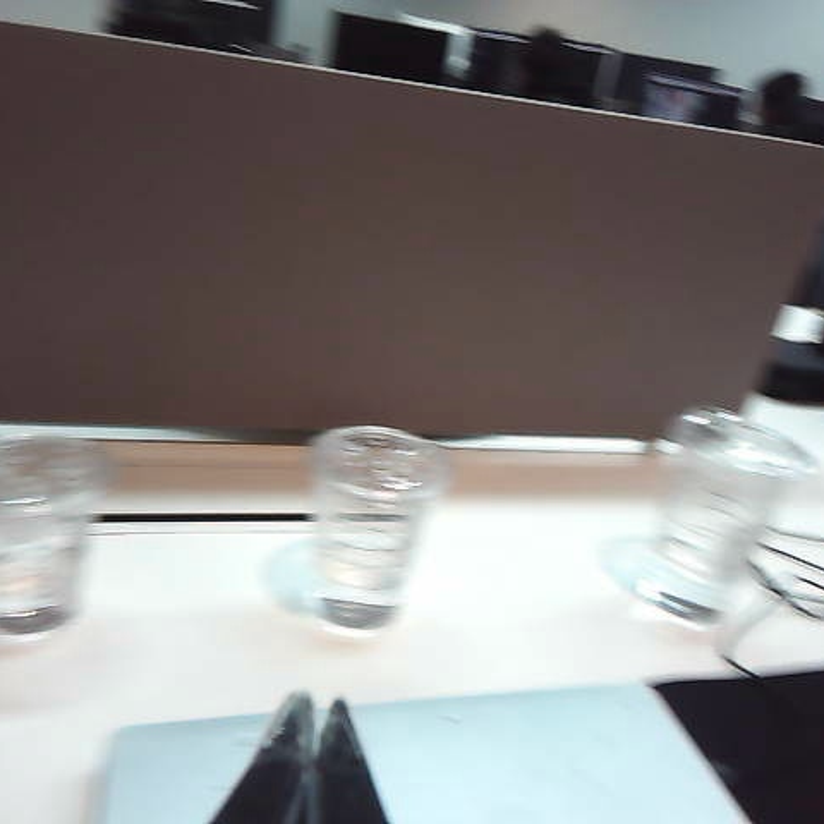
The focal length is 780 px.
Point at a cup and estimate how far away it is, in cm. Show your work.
Location: (378, 476)
Endpoints: (381, 428), (381, 625)
Span in the image = 625 - 428 = 197 px
Real span ≈ 13.5 cm
Distance from the camera = focal length · real span / span in the image = 780 · 13.5 / 197 = 53.5 cm
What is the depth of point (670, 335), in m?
0.79
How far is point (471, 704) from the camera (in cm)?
46.2
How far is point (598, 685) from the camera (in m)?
0.49
